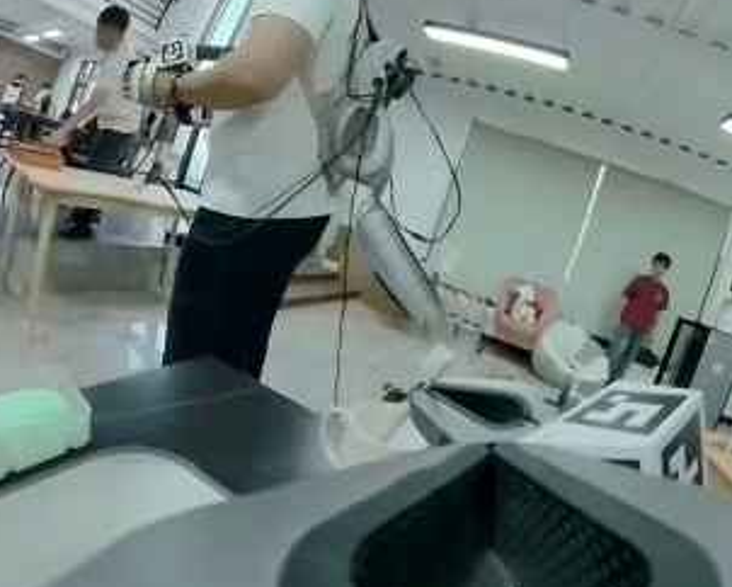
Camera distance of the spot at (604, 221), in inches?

113.5

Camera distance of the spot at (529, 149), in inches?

126.3

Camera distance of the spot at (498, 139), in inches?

132.3

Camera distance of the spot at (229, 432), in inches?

16.5

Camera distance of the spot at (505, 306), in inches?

125.3

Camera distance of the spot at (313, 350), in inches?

90.3

